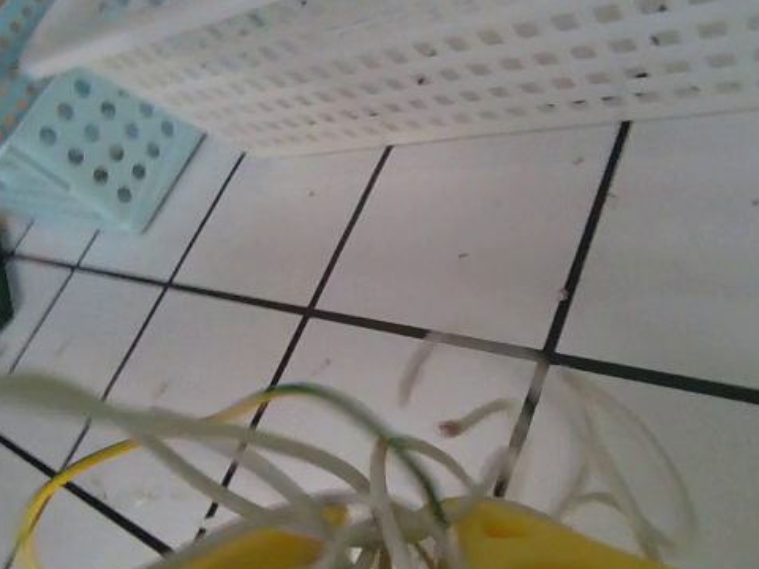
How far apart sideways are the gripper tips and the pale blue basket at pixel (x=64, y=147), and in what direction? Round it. left 16 cm
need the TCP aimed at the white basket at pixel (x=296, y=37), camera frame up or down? up
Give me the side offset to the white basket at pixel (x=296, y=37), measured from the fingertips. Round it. left 3 cm
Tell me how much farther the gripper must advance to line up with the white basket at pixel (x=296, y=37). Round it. 14 cm
